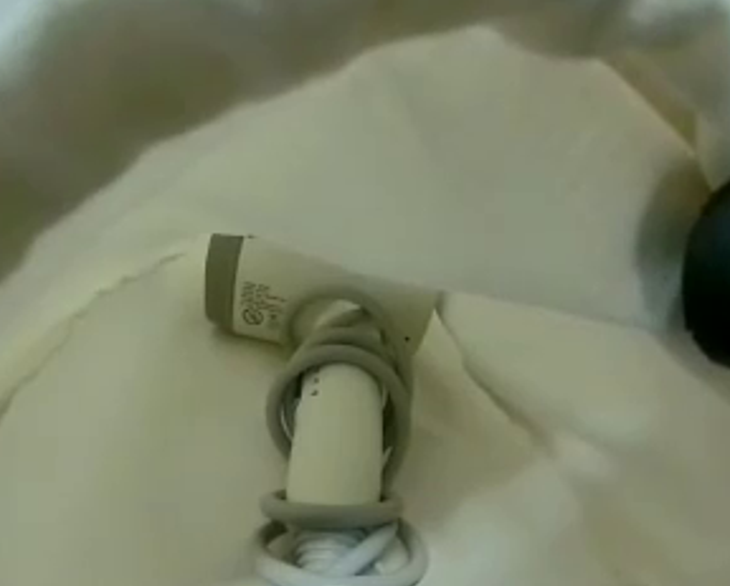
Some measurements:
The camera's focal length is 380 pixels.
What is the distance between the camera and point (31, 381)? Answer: 14.8 centimetres
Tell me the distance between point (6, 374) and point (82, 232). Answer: 17.5 centimetres
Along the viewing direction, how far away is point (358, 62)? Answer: 38.5 centimetres
